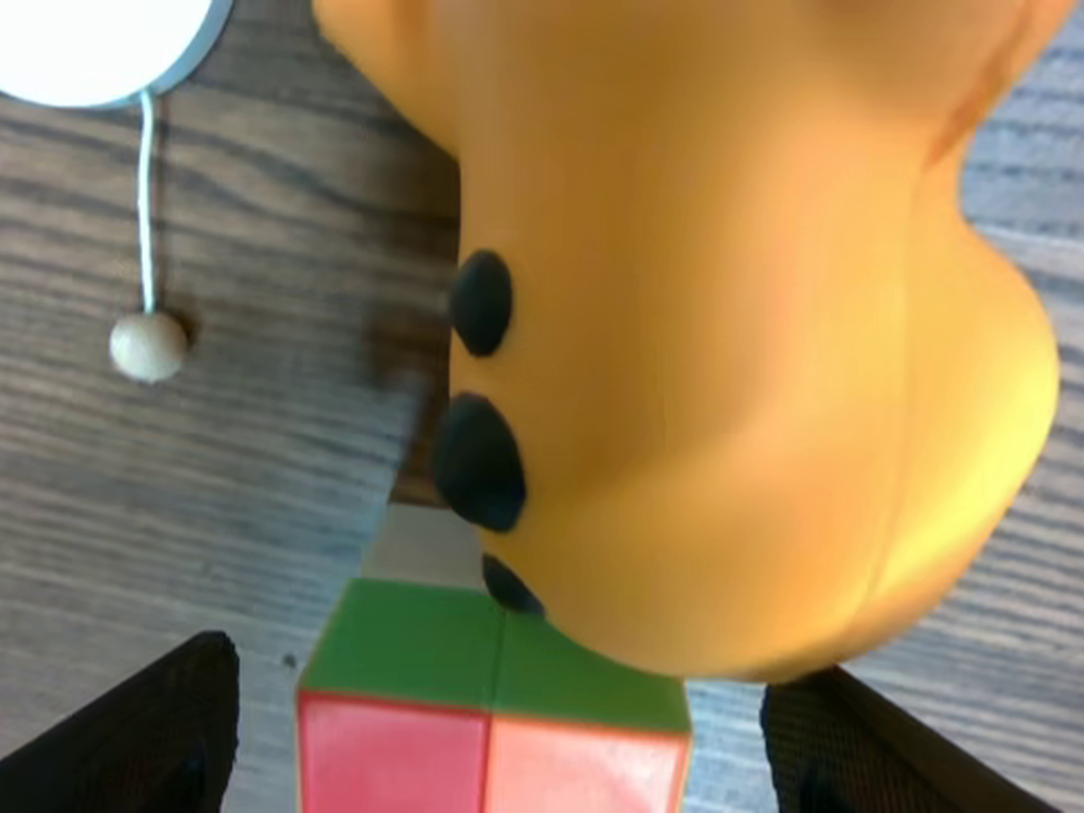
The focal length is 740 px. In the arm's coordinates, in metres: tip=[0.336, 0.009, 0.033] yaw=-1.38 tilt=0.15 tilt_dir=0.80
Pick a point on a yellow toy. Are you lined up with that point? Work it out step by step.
Yellow toy: pixel (755, 353)
Spot straight below the gripper: (501, 669)
Gap right in the image: about 0.021 m
Gap up in the image: about 0.048 m
Image right, in the arm's axes = (cos(yaw), sin(yaw)) = (cos(-1.38), sin(-1.38)) = (0.190, -0.982)
Image up, in the arm's axes = (-sin(yaw), cos(yaw)) = (0.982, 0.190)
Move = gap right * image right + gap up * image up = 0.021 * (0.190, -0.982) + 0.048 * (0.982, 0.190) = (0.051, -0.012) m
New position = tip + move = (0.336, 0.009) + (0.051, -0.012) = (0.387, -0.003) m
Length of the move = sqrt(0.051^2 + (-0.012)^2) = 0.052 m
Lined up (within 0.02 m)? 0.052 >= 0.02, so no
